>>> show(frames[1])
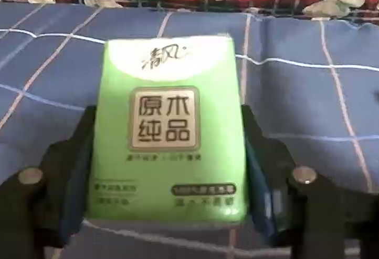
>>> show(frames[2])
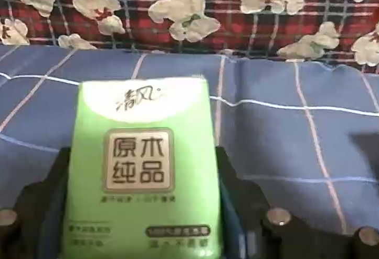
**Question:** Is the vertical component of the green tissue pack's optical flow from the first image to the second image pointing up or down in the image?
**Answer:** Down

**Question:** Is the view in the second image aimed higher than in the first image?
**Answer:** Yes

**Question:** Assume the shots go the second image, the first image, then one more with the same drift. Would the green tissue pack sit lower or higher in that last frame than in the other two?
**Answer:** Higher

